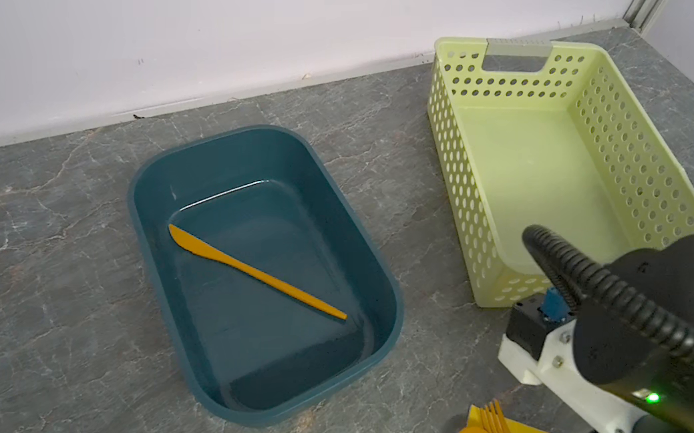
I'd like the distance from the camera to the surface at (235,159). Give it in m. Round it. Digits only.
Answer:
0.45
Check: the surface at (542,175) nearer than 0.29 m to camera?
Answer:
no
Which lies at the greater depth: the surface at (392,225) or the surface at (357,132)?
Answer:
surface at (357,132)
